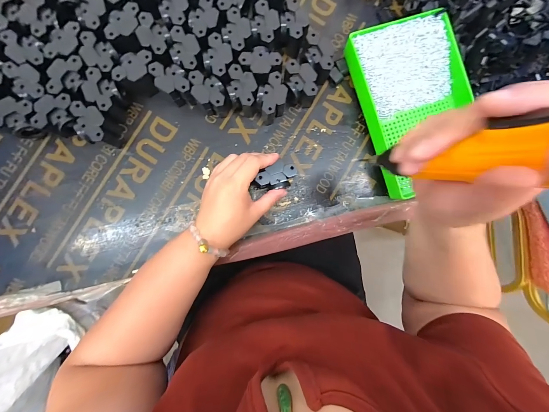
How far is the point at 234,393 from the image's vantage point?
0.675ft

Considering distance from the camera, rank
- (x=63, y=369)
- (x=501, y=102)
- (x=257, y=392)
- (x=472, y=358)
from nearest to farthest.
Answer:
(x=501, y=102), (x=257, y=392), (x=472, y=358), (x=63, y=369)

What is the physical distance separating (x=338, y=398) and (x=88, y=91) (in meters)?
0.437

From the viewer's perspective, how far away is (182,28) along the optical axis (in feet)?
1.032

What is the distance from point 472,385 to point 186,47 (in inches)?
18.57

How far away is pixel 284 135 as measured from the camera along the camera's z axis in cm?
36.2

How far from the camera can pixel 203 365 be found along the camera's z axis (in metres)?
0.240

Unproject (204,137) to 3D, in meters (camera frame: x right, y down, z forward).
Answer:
(-0.105, -0.103, 0.356)

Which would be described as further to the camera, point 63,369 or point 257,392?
point 63,369

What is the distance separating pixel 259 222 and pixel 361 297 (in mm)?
357

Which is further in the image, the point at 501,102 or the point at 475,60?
the point at 475,60

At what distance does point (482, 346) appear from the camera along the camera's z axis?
9.09 inches

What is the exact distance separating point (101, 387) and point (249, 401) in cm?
18.5

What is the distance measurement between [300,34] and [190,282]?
0.360 m

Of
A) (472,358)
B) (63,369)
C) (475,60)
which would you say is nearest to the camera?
(472,358)

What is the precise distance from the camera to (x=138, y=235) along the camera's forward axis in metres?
0.344

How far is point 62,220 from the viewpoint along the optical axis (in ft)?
1.110

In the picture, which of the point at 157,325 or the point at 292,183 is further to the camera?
the point at 292,183

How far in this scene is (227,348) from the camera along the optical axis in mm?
256

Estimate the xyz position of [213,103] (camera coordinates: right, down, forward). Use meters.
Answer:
(-0.082, -0.137, 0.316)

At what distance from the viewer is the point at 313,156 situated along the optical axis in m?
0.363

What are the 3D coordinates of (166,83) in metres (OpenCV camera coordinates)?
(-0.142, -0.162, 0.313)

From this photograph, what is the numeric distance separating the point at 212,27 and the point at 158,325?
390mm
